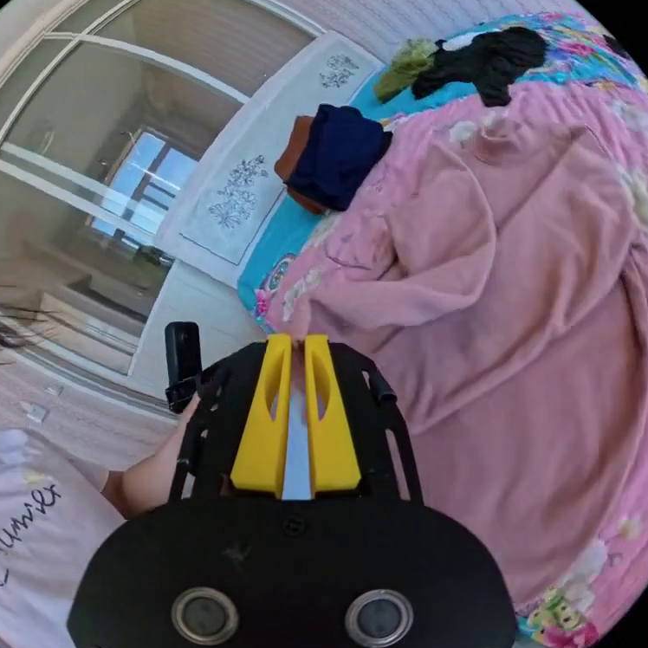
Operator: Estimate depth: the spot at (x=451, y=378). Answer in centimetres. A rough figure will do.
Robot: Somewhere near 25 cm.
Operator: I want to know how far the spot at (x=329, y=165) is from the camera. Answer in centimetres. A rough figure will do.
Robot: The depth is 56 cm.
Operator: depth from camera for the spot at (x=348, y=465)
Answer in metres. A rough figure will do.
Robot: Somewhere near 0.06 m.
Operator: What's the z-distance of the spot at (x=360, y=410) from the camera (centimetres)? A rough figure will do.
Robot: Its depth is about 8 cm.
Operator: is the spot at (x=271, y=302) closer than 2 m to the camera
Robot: Yes.
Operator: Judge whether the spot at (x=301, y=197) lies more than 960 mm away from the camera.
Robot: No.
